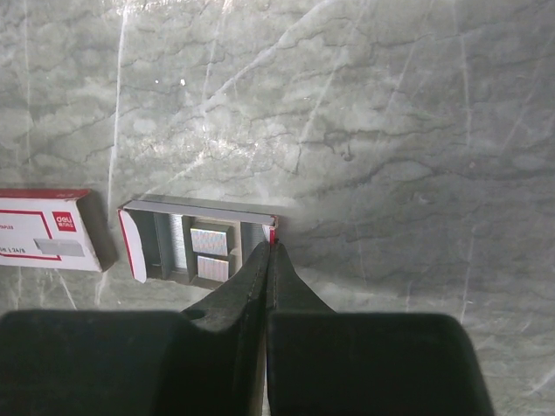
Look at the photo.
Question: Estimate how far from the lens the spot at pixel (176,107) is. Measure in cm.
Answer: 13.3

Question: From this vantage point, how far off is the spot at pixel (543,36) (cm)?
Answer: 9.8

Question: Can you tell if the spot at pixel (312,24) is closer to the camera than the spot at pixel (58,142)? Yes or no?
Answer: Yes

